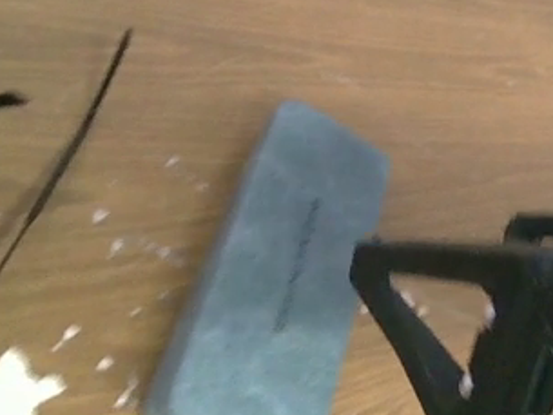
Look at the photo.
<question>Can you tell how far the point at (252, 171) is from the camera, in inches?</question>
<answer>12.4</answer>
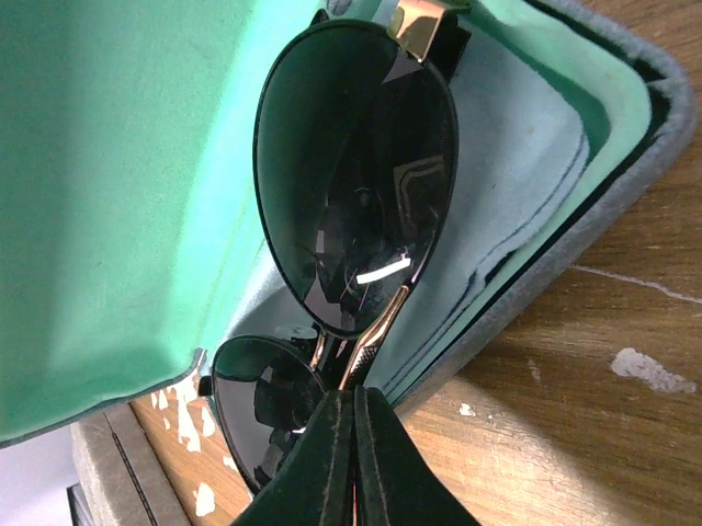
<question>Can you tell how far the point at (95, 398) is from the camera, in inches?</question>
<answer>5.7</answer>
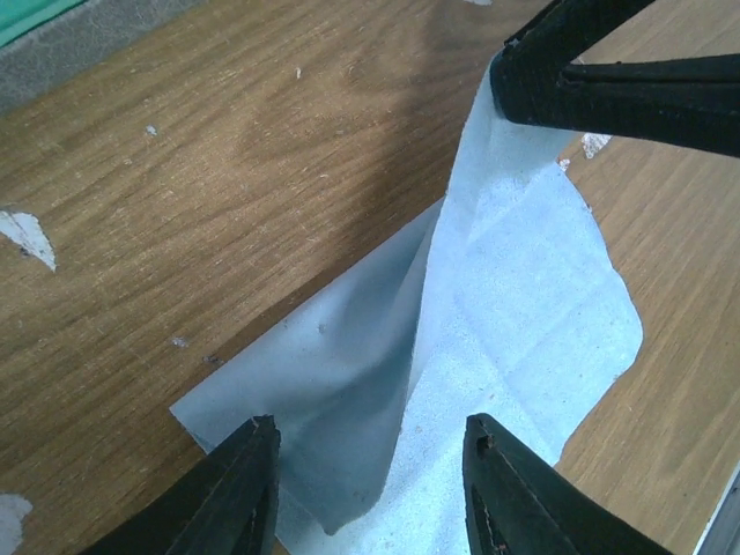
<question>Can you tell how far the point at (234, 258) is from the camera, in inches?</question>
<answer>4.1</answer>
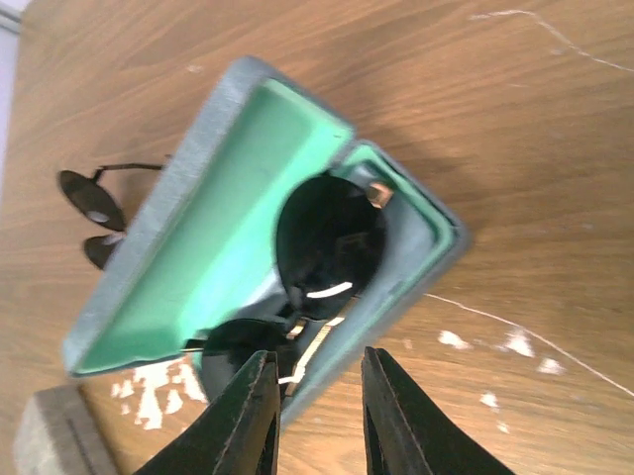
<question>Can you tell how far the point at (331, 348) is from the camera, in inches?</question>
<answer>6.8</answer>
